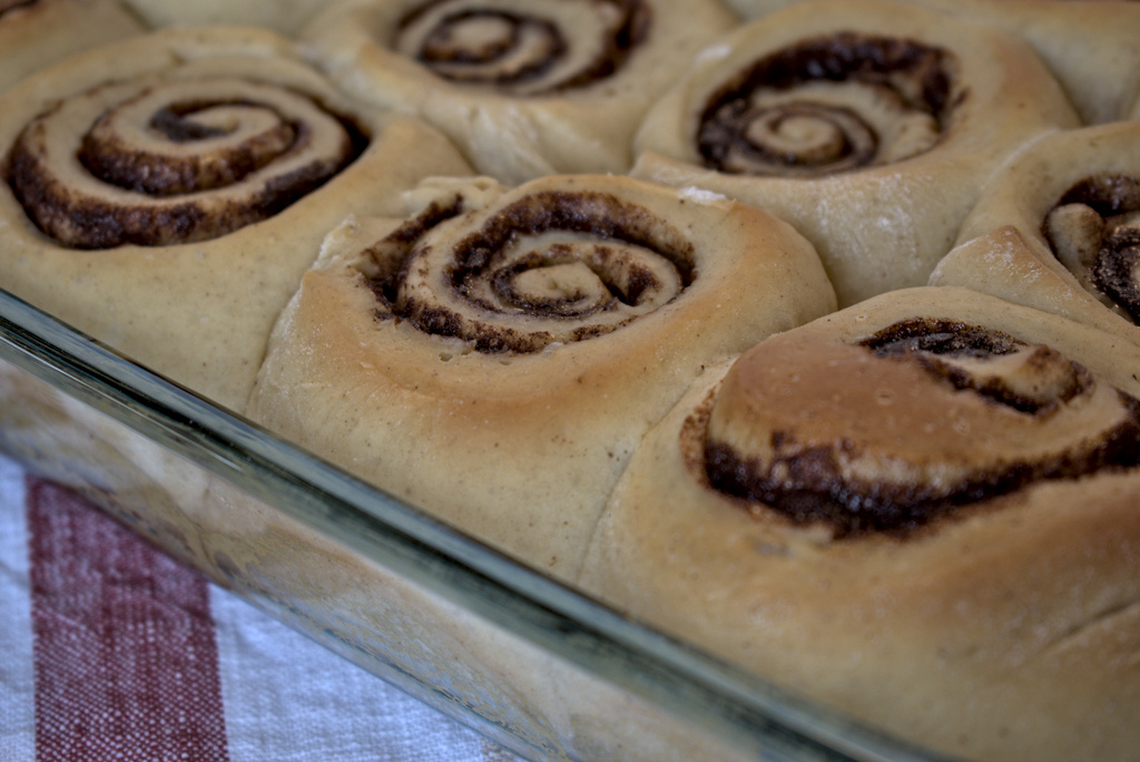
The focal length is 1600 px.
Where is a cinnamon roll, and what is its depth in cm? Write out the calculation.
Position in the image: (523, 343)
Opposite edges: (258, 421), (815, 256)
Size in the image = √((815 - 258)² + (421 - 256)²) = 581 px
True size ≈ 8.3 cm
Depth = focal length · true size / size in the image = 1600 · 8.3 / 581 = 22.9 cm
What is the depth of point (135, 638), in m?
0.249
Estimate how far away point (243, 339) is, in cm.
24.4
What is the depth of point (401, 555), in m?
0.194
